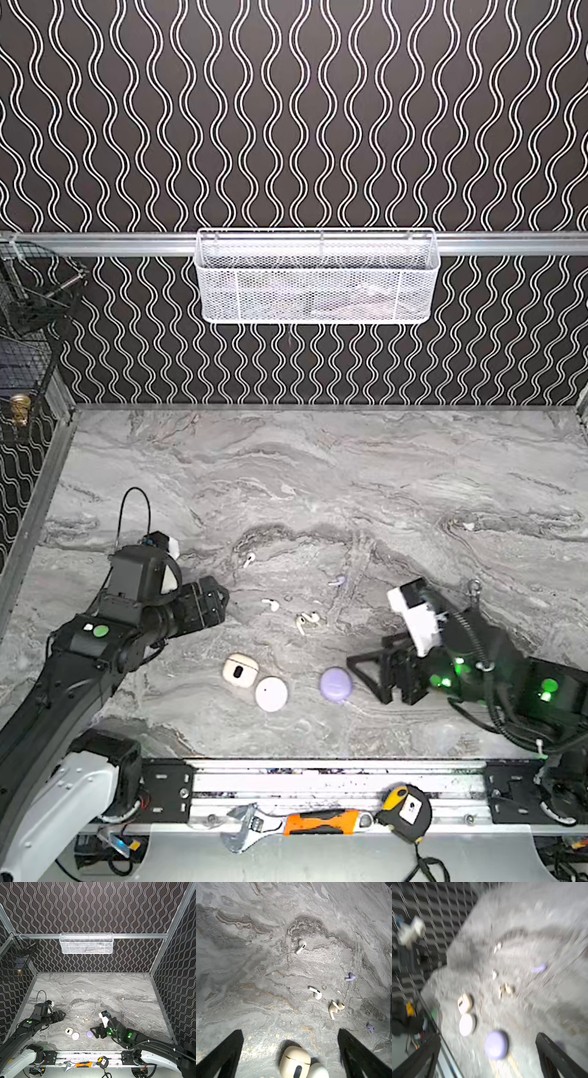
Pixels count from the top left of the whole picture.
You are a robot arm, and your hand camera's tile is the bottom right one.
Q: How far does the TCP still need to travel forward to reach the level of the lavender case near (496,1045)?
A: 7.6 centimeters
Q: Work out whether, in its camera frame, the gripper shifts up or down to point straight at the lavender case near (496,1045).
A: down
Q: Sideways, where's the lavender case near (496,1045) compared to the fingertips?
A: right by 1.7 centimeters
